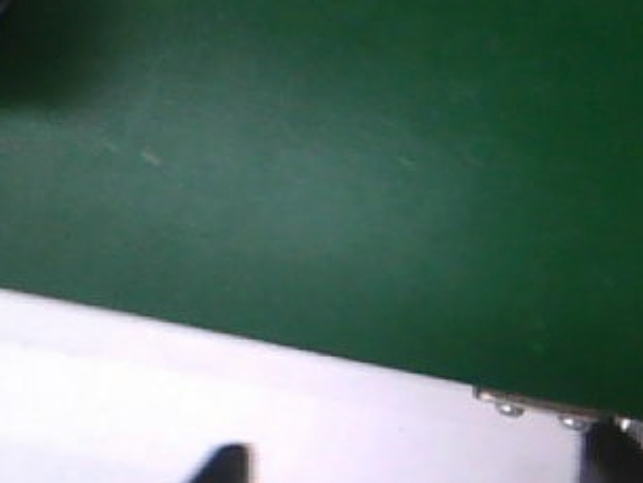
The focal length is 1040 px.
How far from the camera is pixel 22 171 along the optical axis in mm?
265

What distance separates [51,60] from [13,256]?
0.05m

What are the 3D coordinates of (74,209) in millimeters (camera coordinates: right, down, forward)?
(-60, -8, 262)

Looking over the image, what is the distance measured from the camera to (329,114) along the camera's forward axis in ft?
0.84

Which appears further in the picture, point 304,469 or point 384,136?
point 304,469

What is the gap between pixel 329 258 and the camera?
0.25 metres

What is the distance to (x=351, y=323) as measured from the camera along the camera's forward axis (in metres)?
0.25

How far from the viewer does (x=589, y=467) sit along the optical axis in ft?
0.45

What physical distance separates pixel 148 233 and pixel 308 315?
1.75 inches

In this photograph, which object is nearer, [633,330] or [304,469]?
[633,330]

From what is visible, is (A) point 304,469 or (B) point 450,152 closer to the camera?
(B) point 450,152

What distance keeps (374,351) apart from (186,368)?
95 mm

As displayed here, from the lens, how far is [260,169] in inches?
10.16

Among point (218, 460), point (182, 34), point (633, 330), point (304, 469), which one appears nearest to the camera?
point (218, 460)

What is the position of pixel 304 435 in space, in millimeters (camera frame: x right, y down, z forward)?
(-5, 59, 320)

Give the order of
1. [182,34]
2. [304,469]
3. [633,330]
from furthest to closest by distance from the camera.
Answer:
[304,469], [182,34], [633,330]

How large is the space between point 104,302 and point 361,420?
0.318 ft

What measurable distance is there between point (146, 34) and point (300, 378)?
0.382 ft

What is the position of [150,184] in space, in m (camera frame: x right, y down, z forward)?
(-0.042, -0.014, 0.261)

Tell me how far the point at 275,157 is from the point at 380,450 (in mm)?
107

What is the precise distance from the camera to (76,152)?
0.26 meters

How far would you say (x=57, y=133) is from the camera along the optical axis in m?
0.27

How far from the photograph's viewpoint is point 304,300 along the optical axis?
253 millimetres
